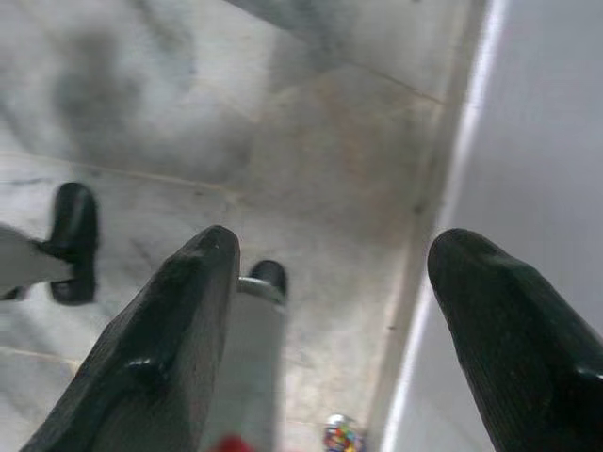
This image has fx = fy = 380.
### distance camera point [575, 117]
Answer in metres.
0.342 metres, roughly.

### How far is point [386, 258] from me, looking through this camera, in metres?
Around 0.628 metres.

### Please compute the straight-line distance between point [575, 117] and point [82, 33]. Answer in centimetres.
About 67.0 centimetres.

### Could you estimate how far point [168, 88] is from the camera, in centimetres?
Looks like 60.5 centimetres.

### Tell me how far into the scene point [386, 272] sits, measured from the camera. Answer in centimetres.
Close to 62.9 centimetres.

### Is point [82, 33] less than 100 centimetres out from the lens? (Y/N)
Y

